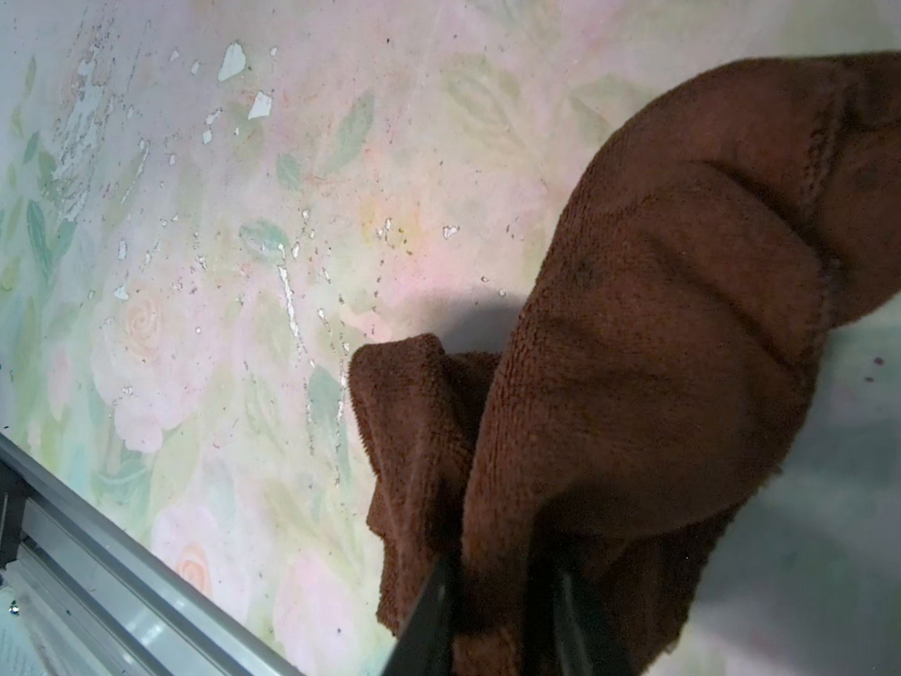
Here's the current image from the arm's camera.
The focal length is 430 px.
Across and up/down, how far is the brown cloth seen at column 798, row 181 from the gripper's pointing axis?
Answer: Move the gripper 2.8 inches right and 2.7 inches up.
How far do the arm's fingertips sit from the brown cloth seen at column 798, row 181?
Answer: 4.2 inches from the fingertips.
